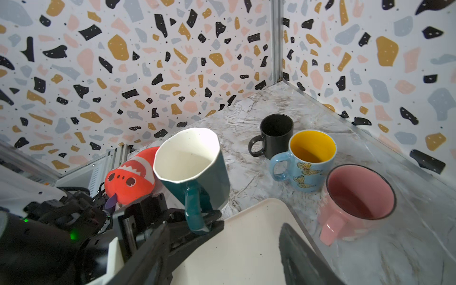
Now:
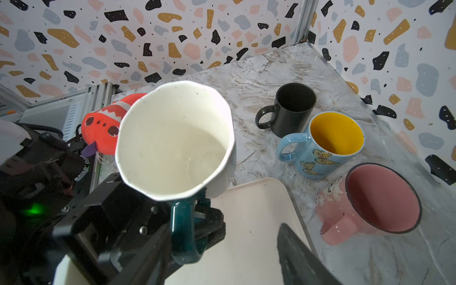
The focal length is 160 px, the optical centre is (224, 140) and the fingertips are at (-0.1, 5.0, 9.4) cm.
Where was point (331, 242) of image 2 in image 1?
[327, 242]
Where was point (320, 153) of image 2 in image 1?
[302, 165]
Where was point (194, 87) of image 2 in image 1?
[197, 130]
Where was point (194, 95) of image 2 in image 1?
[197, 135]
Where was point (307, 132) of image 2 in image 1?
[288, 150]
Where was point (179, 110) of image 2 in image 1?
[188, 148]
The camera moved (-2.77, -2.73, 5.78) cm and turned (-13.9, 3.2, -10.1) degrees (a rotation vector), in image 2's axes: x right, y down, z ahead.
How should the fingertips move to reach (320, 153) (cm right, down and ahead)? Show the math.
In image 1: (302, 165)
Lens distortion: small
With the camera's turn undone = (302, 165) rotated by (13.9, -3.2, 10.1) degrees = (288, 138)
Disparity in x = 288 - 320 = -32 px
Pixels from centre = 288 - 224 = 64 px
Depth = (focal length * move right - pixels from centre * move ahead) / disparity = (160 * (-2.77) - 64 * 5.78) / (-32) = (-443.2 - 369.92) / (-32) = -813.12 / (-32) = 25.4 cm
Right of the camera ~ 15.3 cm
Down from the camera ~ 1.8 cm
From the fingertips = (right, down, depth) - fingertips = (15.3, 1.8, 25.4) - (-0.1, 5.0, 9.4) = (15.4, -3.2, 16.0) cm
If I closed now, would that point be between the fingertips? no
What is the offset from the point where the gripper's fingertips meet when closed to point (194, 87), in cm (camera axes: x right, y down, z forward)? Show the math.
In image 1: (197, 130)
Lens distortion: small
With the camera's turn undone = (197, 130) rotated by (13.9, -3.2, 10.1) degrees = (192, 84)
Disparity in y = 84 - 87 = -3 px, too small to triangulate
Estimated depth ~ 12.5 cm
Right of the camera ~ -2.3 cm
Down from the camera ~ -3.9 cm
From the fingertips = (right, down, depth) - fingertips = (-2.3, -3.9, 12.5) - (-0.1, 5.0, 9.4) = (-2.2, -8.9, 3.1) cm
If I closed now, would that point be between the fingertips? no
